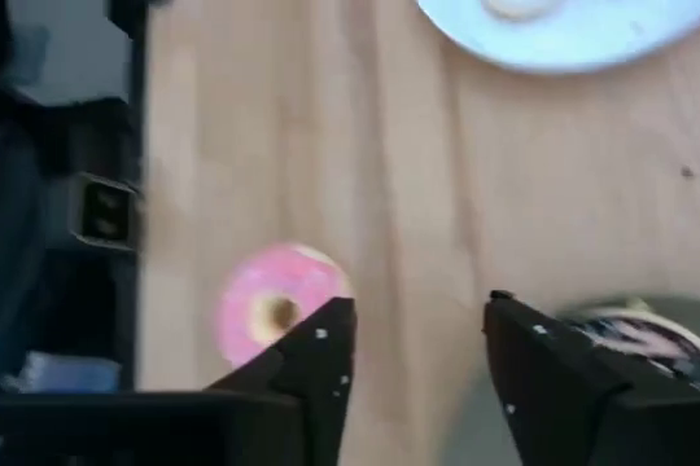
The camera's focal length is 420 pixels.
how far left right up down to get on the white plate @ x=594, y=34 0.111 m to the right, 0.079 m up
Left or right of the gripper: the pink-iced donut @ x=287, y=282? Left
How far is the pink-iced donut @ x=287, y=282 beyond where the jaws currently end, along the gripper axis? Approximately 0.115 m
